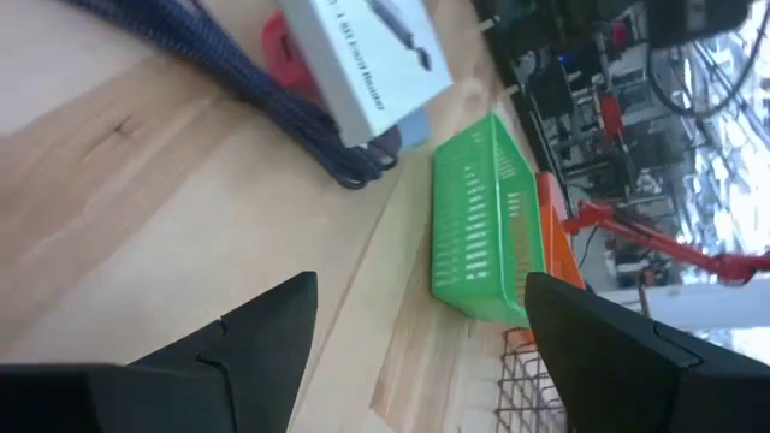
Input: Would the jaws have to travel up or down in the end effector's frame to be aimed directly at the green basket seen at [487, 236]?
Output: Down
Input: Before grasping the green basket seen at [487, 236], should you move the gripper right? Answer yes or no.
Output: Yes
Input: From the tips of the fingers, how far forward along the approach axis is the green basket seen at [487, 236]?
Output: 13.7 cm
